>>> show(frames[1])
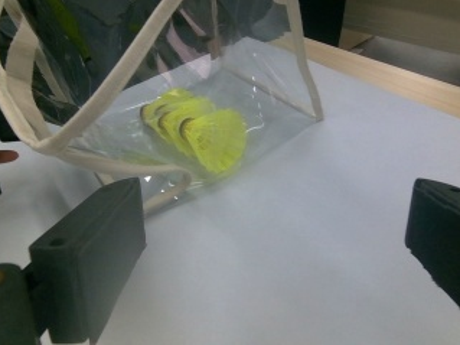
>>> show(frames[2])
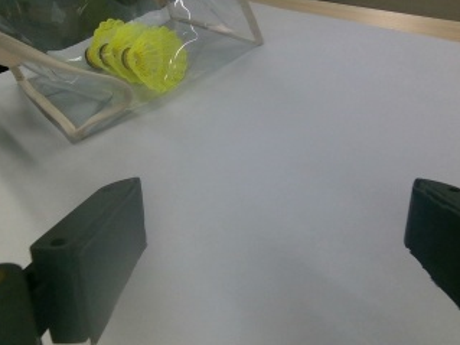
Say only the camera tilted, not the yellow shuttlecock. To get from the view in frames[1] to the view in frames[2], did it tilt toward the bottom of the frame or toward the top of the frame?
Toward the bottom of the frame.
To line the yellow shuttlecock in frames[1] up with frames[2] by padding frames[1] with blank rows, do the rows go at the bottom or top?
Bottom.
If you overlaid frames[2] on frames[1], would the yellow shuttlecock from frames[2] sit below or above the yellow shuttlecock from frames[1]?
Above.
